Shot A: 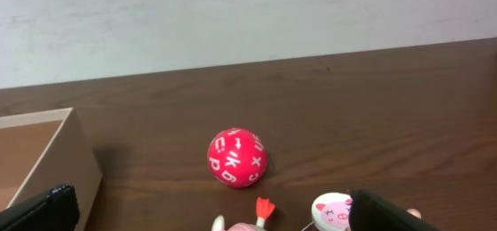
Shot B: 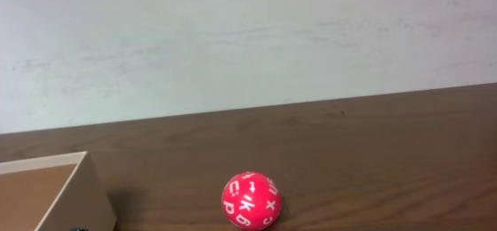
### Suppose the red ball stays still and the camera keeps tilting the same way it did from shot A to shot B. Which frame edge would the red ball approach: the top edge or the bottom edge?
the bottom edge

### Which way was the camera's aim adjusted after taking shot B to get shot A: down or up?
down

